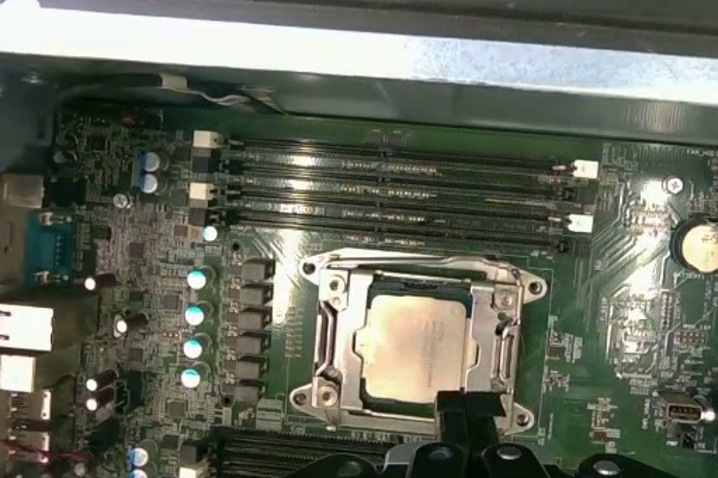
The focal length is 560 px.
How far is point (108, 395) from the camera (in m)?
0.236
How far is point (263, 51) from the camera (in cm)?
8.3
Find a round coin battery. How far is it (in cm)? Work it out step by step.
Position in the image: (704, 243)
Endpoints: (701, 220), (701, 273)
Size in pixels = 273 - 220 = 53 px
Physical size ~ 2.2 cm
Depth = focal length * physical size / size in pixels = 560 * 2.2 / 53 = 23.2 cm
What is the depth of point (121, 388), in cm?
23.3
